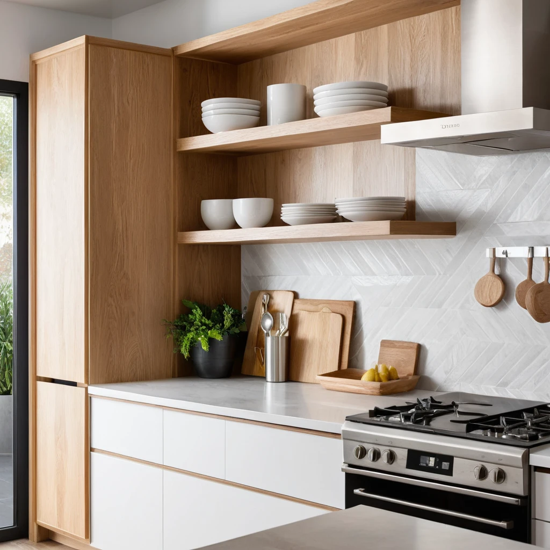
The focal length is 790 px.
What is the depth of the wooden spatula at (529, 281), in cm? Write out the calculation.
Edge pixels: (533, 248), (517, 302)
Physical size across the view ≈ 20.2 cm
Size in pixels = √((533 - 517)² + (302 - 248)²) = 56 px
Depth = focal length · physical size / size in pixels = 790 · 20.2 / 56 = 285.0 cm
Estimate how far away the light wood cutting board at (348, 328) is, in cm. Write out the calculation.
Edge pixels: (338, 299), (338, 368)
Physical size across the view ≈ 29.3 cm
Size in pixels = 368 - 299 = 69 px
Depth = focal length · physical size / size in pixels = 790 · 29.3 / 69 = 335.5 cm
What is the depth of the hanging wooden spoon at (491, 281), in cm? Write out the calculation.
Edge pixels: (495, 249), (475, 300)
Physical size across the view ≈ 19.8 cm
Size in pixels = √((495 - 475)² + (300 - 249)²) = 55 px
Depth = focal length · physical size / size in pixels = 790 · 19.8 / 55 = 284.4 cm
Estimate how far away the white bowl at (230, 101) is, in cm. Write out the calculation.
Edge pixels: (201, 103), (260, 101)
Physical size across the view ≈ 26.3 cm
Size in pixels = √((260 - 201)² + (103 - 101)²) = 59 px
Depth = focal length · physical size / size in pixels = 790 · 26.3 / 59 = 352.2 cm
